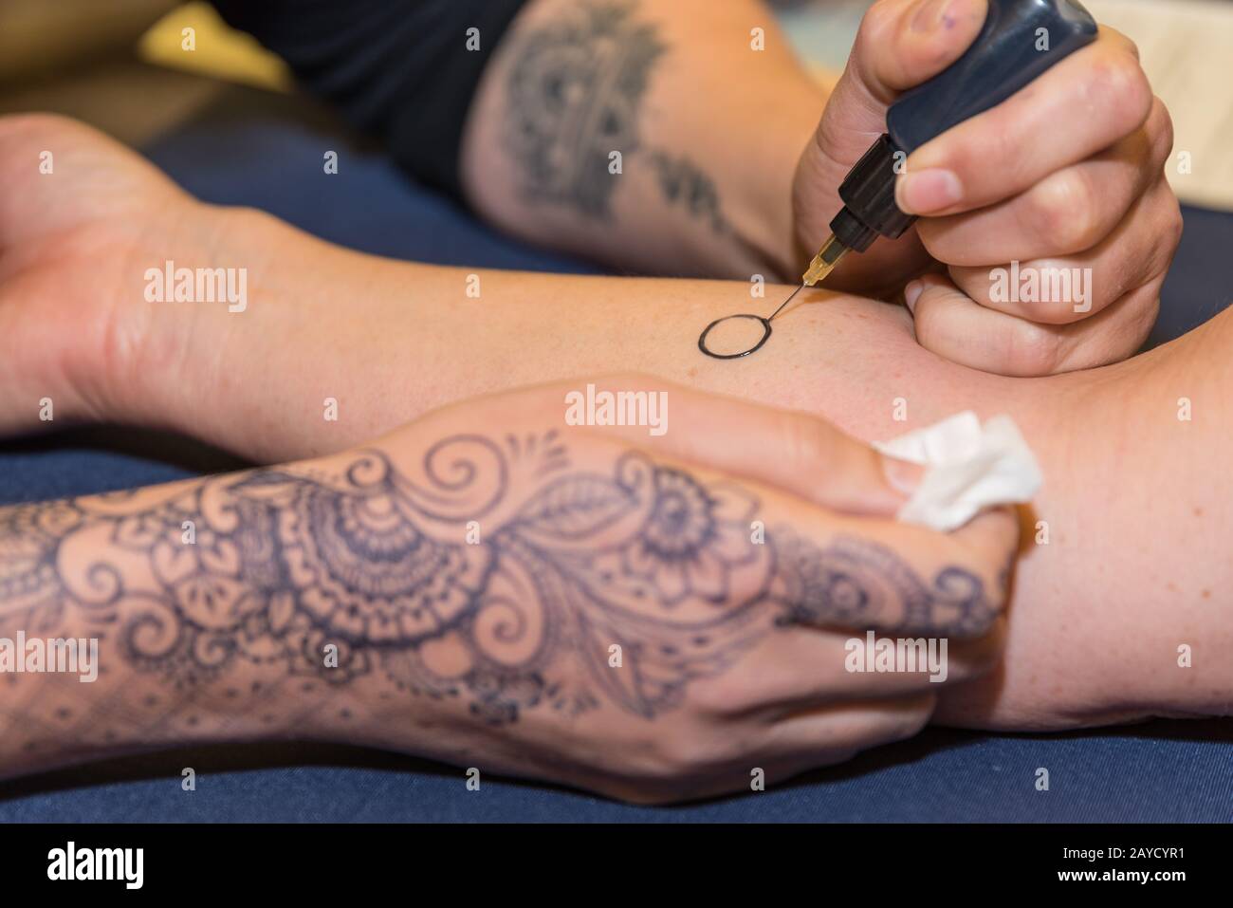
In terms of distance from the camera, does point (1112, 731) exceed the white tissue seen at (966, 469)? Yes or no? Yes
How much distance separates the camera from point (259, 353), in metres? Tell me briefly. The distance between the lens and point (259, 353) is 0.569 metres.
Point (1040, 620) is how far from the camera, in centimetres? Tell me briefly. Measured from the camera, point (1040, 620) is 47.7 centimetres away.
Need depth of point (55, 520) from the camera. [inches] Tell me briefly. Measured from the camera, point (55, 520) is 18.4 inches away.
